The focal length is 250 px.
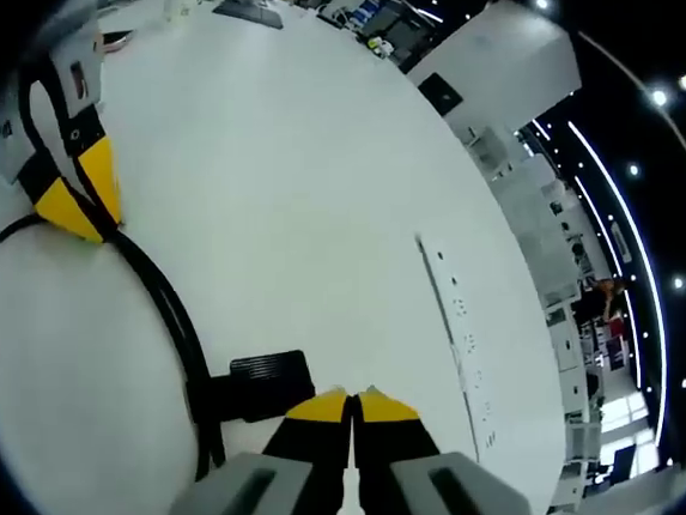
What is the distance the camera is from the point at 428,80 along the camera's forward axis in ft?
6.809

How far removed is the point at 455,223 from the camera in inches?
14.22

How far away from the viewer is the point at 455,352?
0.221 m

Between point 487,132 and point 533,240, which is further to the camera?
point 487,132

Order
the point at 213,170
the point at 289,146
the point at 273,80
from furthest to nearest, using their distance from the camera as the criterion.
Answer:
1. the point at 273,80
2. the point at 289,146
3. the point at 213,170

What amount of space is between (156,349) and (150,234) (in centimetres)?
6.5

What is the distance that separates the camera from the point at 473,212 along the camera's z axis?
1.485 ft

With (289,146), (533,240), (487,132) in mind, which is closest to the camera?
(289,146)

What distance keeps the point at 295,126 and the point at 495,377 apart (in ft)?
1.234

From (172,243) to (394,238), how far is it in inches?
7.55

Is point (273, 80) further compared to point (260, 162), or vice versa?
point (273, 80)

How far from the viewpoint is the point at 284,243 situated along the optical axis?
0.167m

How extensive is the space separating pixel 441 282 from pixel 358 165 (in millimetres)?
155

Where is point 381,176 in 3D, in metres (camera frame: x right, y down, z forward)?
(0.045, -0.096, 0.287)

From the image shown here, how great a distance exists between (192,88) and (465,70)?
9.733ft

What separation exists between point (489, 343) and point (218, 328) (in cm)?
30.3

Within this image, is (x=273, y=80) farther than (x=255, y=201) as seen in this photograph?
Yes

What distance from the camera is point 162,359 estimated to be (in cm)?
9.2

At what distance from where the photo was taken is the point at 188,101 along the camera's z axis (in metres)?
0.169

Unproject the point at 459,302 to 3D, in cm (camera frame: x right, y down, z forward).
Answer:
(13.1, 5.0, 26.0)

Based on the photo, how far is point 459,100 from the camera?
2.013 metres

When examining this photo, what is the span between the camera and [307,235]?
181mm

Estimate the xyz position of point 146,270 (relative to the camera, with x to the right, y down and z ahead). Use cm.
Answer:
(-10.2, 0.5, 10.2)
